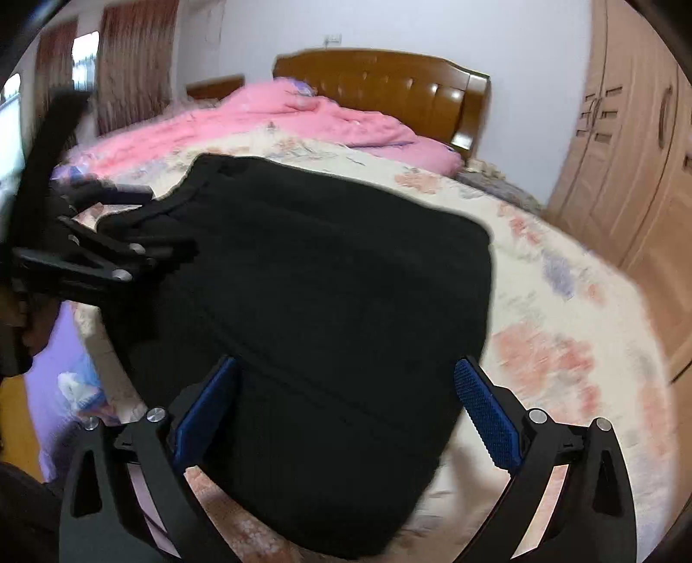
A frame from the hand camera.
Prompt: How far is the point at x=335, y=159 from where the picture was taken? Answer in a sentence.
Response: The point at x=335, y=159 lies at roughly 48.4 cm from the camera.

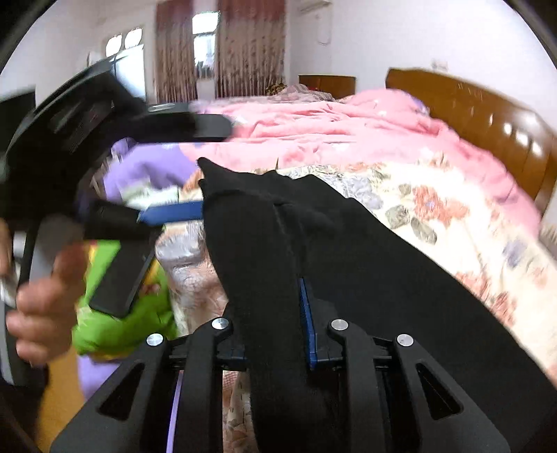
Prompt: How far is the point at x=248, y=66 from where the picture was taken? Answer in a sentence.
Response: The point at x=248, y=66 lies at roughly 310.6 cm from the camera.

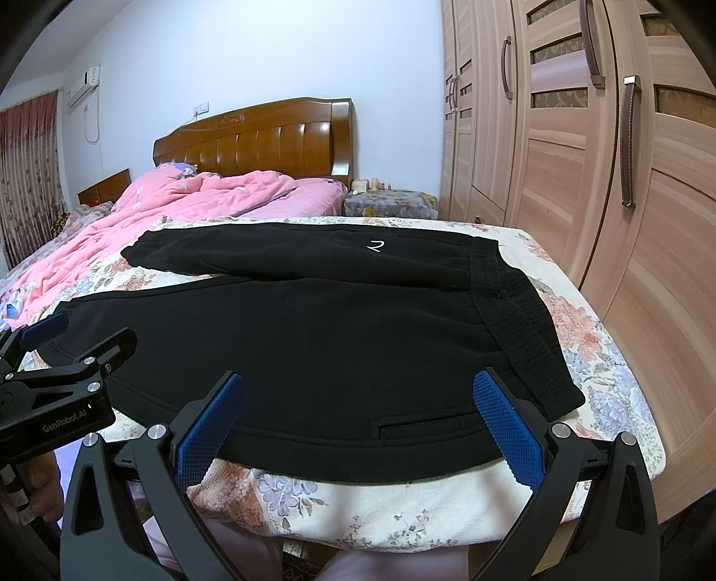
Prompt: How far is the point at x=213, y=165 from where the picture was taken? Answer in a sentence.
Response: The point at x=213, y=165 lies at roughly 173.2 cm from the camera.

